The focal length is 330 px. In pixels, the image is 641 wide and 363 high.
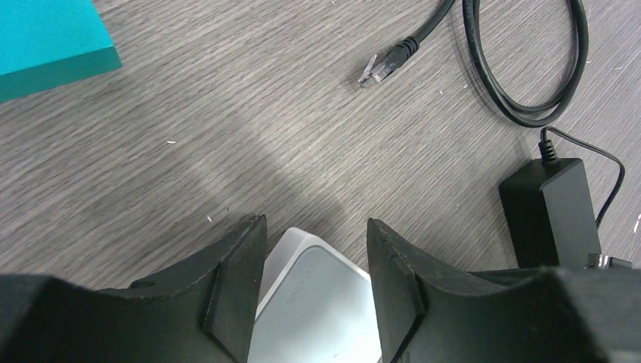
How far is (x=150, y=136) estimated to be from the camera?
13.1cm

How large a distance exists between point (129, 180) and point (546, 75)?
279 mm

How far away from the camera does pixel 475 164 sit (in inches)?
8.33

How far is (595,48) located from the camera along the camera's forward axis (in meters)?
0.267

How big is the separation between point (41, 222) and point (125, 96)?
0.055 m

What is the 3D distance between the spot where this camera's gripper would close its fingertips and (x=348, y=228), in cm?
2.9

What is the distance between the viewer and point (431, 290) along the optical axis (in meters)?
0.065

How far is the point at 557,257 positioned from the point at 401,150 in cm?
12.4

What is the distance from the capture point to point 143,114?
129 mm

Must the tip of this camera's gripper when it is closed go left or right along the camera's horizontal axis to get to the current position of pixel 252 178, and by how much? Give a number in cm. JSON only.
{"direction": "left", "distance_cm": 2.8}

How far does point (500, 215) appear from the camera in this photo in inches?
8.84

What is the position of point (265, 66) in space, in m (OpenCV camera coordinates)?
(-0.025, -0.054, 0.150)

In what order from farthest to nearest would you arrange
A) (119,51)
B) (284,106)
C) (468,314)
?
(284,106)
(119,51)
(468,314)

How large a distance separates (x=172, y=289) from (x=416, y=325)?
0.174 feet

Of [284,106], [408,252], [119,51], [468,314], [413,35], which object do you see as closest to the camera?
[468,314]

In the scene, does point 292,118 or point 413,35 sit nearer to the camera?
point 292,118

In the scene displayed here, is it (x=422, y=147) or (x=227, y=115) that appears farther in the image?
(x=422, y=147)

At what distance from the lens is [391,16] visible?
0.586ft

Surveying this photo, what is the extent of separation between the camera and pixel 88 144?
122 mm

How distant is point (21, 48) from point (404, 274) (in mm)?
125

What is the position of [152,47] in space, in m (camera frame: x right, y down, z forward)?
(-0.067, -0.055, 0.130)

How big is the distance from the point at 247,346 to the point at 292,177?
0.076 meters

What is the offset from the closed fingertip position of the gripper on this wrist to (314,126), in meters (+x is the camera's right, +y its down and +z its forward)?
(0.000, -0.046, 0.012)

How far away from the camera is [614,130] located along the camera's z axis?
0.286 meters

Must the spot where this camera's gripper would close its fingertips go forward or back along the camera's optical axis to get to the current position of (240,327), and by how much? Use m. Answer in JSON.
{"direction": "back", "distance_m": 0.046}

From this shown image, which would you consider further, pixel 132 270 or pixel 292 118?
pixel 292 118

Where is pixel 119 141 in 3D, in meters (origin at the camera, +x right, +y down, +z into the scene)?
(-0.078, -0.017, 0.126)
